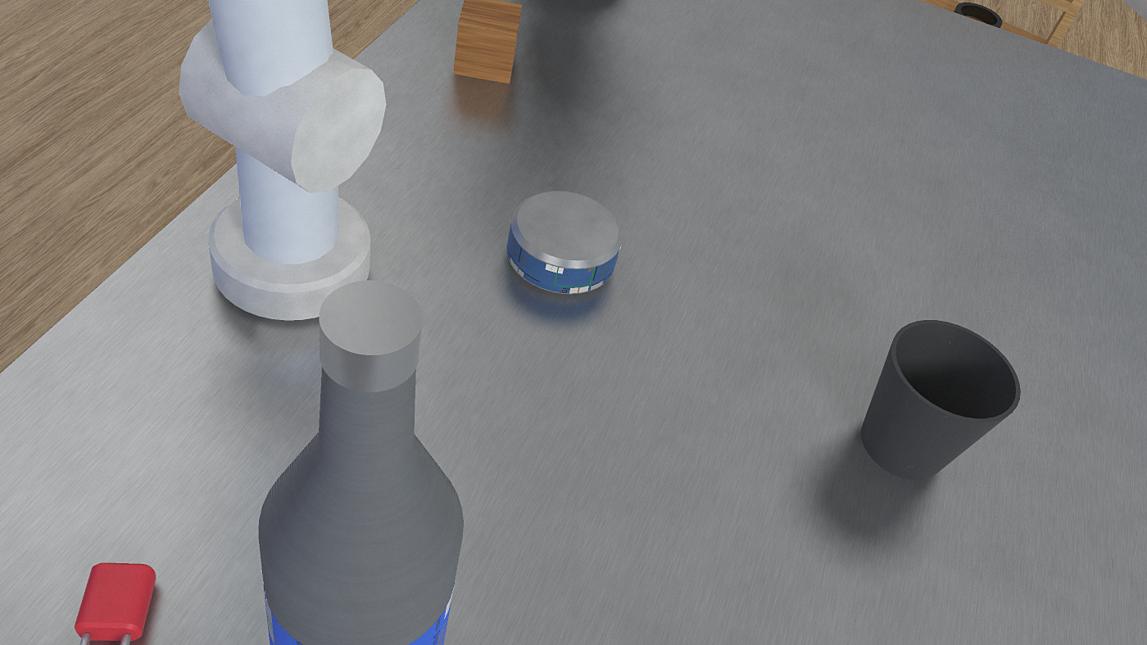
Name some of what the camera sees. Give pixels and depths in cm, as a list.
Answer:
- block (487, 39): 88.1 cm
- can (564, 242): 72.6 cm

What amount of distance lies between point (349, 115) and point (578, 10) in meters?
0.498

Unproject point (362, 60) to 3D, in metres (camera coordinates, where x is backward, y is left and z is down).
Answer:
(-0.898, 0.192, -0.238)

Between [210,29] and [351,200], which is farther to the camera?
[351,200]

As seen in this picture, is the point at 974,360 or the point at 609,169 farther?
the point at 609,169

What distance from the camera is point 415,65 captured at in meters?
0.907

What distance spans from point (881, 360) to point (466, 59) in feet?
1.474

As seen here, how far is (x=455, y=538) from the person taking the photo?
0.370 meters

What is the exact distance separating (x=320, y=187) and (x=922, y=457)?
42.4 cm

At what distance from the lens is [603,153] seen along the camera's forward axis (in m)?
0.867

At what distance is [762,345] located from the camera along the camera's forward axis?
2.429ft

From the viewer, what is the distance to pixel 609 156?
34.06 inches

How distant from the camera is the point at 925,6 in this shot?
1.173 meters

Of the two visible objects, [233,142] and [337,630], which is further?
[233,142]

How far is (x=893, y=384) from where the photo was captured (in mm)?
634

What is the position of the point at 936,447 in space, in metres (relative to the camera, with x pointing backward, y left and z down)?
(-0.638, -0.234, 0.081)

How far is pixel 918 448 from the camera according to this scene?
2.116 ft

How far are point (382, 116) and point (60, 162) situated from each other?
1547mm
